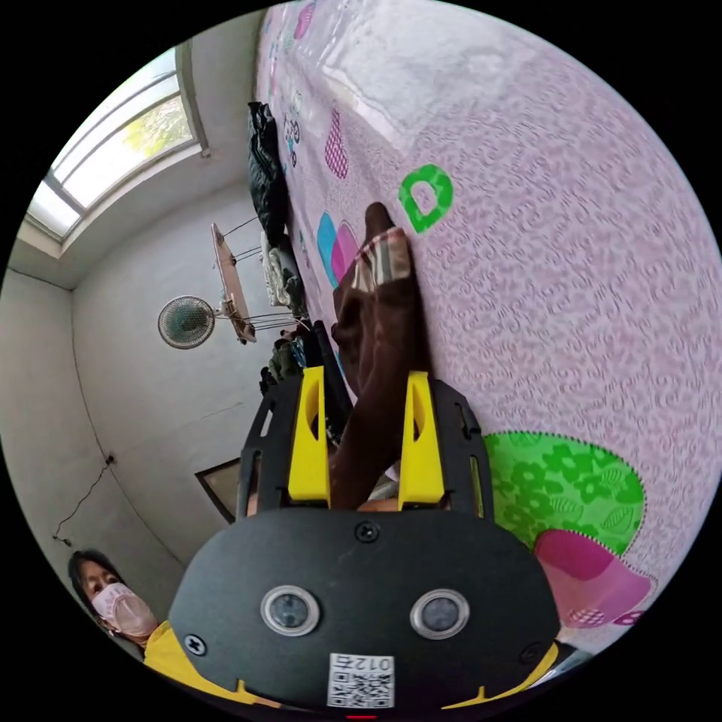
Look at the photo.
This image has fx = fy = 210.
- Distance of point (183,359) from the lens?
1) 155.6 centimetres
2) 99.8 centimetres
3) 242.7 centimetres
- 1
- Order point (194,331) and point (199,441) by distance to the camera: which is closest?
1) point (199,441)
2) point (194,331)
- 2
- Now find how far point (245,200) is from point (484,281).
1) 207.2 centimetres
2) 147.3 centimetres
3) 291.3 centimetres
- 3
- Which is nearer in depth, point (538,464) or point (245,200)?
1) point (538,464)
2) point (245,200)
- 1
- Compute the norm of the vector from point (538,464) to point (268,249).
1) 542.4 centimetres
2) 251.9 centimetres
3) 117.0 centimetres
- 3
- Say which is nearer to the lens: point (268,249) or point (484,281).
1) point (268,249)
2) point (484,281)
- 2
